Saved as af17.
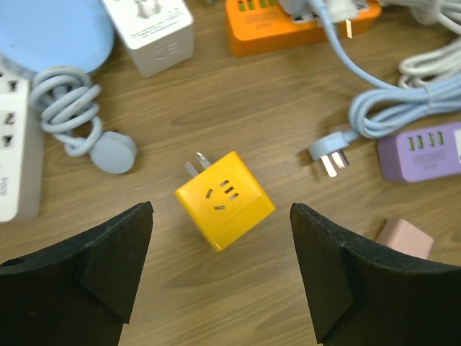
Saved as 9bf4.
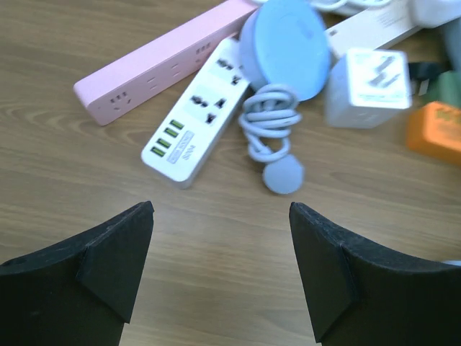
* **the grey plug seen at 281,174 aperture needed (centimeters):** 3.8
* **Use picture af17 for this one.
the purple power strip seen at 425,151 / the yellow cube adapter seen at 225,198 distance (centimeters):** 20.1
